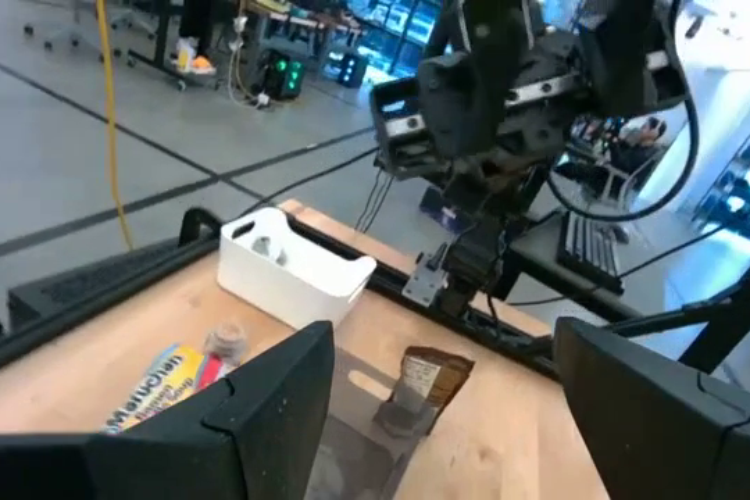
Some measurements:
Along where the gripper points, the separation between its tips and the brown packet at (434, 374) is 0.312m.
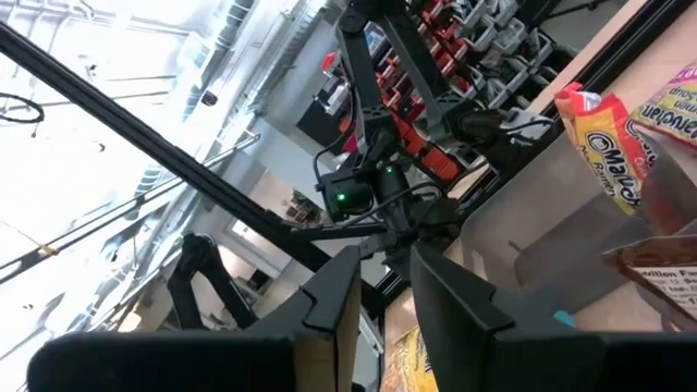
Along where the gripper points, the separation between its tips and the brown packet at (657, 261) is 0.053m.
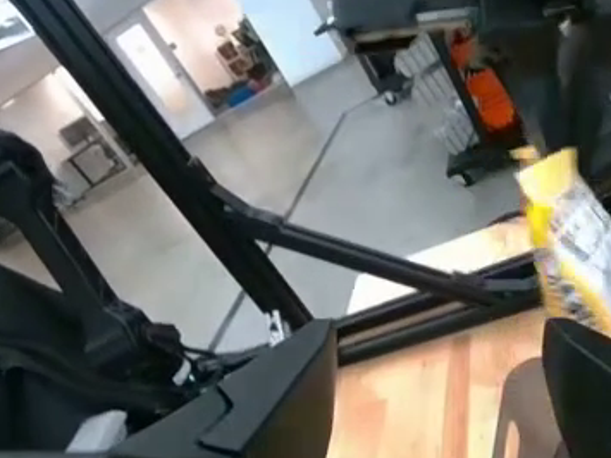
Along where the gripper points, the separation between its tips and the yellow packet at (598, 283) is 0.096m.
